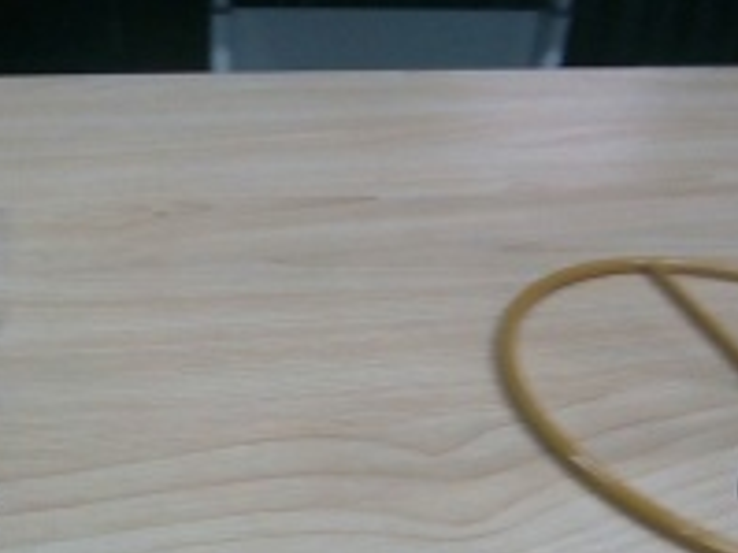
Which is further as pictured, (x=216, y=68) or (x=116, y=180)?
(x=216, y=68)

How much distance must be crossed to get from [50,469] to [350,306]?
0.387ft

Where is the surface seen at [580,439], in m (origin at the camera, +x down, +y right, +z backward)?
(0.045, 0.057, -0.224)

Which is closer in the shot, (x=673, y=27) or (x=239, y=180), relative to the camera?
(x=239, y=180)

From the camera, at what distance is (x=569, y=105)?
0.509 m

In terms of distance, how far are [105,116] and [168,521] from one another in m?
0.296

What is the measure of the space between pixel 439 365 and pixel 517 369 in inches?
0.91

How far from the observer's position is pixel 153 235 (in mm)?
307

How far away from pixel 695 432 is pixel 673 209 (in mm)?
168

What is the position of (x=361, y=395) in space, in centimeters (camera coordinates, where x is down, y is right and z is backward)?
(3.4, -0.3, -23.3)

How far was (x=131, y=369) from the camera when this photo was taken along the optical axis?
0.232 m

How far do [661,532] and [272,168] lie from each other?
24.3cm

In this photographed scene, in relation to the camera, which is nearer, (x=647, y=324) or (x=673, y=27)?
(x=647, y=324)

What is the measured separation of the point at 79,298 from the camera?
263mm

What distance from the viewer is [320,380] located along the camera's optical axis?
0.777 feet

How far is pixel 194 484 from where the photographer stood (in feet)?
0.636

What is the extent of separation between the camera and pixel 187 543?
17.7 cm

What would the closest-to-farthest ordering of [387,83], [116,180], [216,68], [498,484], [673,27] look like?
1. [498,484]
2. [116,180]
3. [387,83]
4. [216,68]
5. [673,27]

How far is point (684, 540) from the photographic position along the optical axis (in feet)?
0.638

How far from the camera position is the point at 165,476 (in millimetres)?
195

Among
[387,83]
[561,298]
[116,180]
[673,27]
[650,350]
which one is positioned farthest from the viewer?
[673,27]

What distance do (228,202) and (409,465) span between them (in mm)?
171

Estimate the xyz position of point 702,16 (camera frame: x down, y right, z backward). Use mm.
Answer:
(-734, 939, -2434)
